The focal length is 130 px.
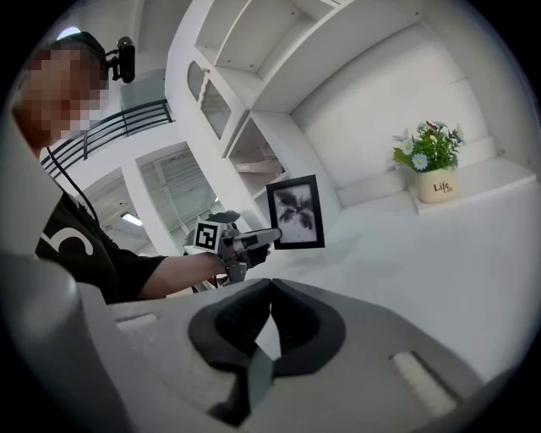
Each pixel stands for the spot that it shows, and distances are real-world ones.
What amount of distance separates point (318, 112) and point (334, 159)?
0.216 metres

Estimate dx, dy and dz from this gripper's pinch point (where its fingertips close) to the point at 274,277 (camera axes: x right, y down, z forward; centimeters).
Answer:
(1.8, 14.1, 26.8)

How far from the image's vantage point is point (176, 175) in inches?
93.33

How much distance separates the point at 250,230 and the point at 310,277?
0.816m

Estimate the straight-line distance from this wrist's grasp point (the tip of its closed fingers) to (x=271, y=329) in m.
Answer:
0.206

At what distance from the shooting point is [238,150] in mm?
574

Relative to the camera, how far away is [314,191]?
0.252 meters

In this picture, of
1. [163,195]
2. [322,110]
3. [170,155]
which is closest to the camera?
[322,110]

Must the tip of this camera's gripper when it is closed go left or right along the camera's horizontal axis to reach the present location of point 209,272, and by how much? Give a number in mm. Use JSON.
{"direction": "left", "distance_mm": 141}

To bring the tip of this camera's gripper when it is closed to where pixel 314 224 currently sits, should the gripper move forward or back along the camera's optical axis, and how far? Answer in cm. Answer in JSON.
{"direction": "forward", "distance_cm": 15.2}

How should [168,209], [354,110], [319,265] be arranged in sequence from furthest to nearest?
[168,209] → [354,110] → [319,265]

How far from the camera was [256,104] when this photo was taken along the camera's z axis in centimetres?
34.7

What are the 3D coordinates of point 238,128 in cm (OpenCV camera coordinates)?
(-12.4, -34.1, 43.2)

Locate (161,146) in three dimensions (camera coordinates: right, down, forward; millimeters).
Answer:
(-1597, -1005, 1379)

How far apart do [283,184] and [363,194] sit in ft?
1.351

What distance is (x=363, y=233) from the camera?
31.3cm

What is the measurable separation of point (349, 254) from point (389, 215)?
18.6cm

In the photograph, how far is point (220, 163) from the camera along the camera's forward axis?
1208mm

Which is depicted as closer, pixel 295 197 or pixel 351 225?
pixel 295 197

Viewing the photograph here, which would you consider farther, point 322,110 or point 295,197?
point 322,110

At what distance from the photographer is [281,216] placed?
11.19 inches

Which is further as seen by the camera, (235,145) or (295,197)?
(235,145)

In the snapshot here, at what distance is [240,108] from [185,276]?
53.7 cm

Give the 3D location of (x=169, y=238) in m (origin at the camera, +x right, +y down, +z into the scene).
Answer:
(-1.158, 0.265, 1.224)

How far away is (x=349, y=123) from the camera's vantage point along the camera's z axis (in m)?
0.386

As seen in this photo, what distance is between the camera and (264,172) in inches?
18.70

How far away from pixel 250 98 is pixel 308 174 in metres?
0.338
